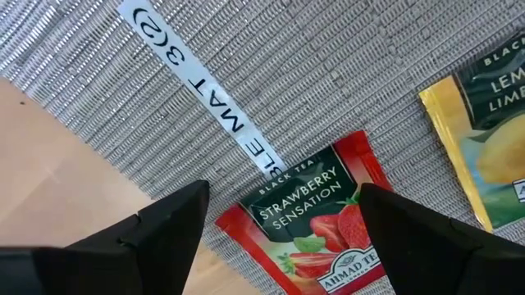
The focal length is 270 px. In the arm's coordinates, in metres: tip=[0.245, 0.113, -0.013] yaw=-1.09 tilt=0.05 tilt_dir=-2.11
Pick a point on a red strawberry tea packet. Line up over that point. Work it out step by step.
Red strawberry tea packet: pixel (316, 225)
Going straight down, the gripper lands at: (289, 196)
Offset right in the image ≈ 0.010 m
Offset up in the image ≈ -0.006 m
Image right, in the arm's axes = (cos(yaw), sin(yaw)) = (cos(-1.09), sin(-1.09)) = (0.462, -0.887)
Image up, in the arm's axes = (-sin(yaw), cos(yaw)) = (0.887, 0.462)
Move = offset right × image right + offset up × image up = 0.010 × (0.462, -0.887) + (-0.006) × (0.887, 0.462) = (-0.001, -0.012) m
Goal = tip + move = (0.245, 0.113) + (-0.001, -0.012) = (0.244, 0.101) m
Distance to move = √((-0.001)² + (-0.012)²) = 0.012 m
Already lined up (within 0.02 m)? 0.012 < 0.02, so yes
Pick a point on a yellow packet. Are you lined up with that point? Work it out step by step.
Yellow packet: pixel (492, 156)
Going straight down, the gripper lands at: (289, 196)
Offset right in the image ≈ 0.067 m
Offset up in the image ≈ 0.023 m
Image right, in the arm's axes = (cos(yaw), sin(yaw)) = (cos(-1.09), sin(-1.09)) = (0.462, -0.887)
Image up, in the arm's axes = (-sin(yaw), cos(yaw)) = (0.887, 0.462)
Move = offset right × image right + offset up × image up = 0.067 × (0.462, -0.887) + 0.023 × (0.887, 0.462) = (0.051, -0.049) m
Goal = tip + move = (0.245, 0.113) + (0.051, -0.049) = (0.296, 0.064) m
Distance to move = √(0.051² + (-0.049)²) = 0.071 m
Lined up (within 0.02 m)? 0.071 ≥ 0.02, so no
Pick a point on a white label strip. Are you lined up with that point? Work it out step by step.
White label strip: pixel (205, 97)
Going straight down, the gripper lands at: (289, 196)
Offset right in the image ≈ -0.027 m
Offset up in the image ≈ 0.043 m
Image right, in the arm's axes = (cos(yaw), sin(yaw)) = (cos(-1.09), sin(-1.09)) = (0.462, -0.887)
Image up, in the arm's axes = (-sin(yaw), cos(yaw)) = (0.887, 0.462)
Move = offset right × image right + offset up × image up = -0.027 × (0.462, -0.887) + 0.043 × (0.887, 0.462) = (0.026, 0.044) m
Goal = tip + move = (0.245, 0.113) + (0.026, 0.044) = (0.271, 0.157) m
Distance to move = √(0.026² + 0.044²) = 0.051 m
Lined up (within 0.02 m)? 0.051 ≥ 0.02, so no
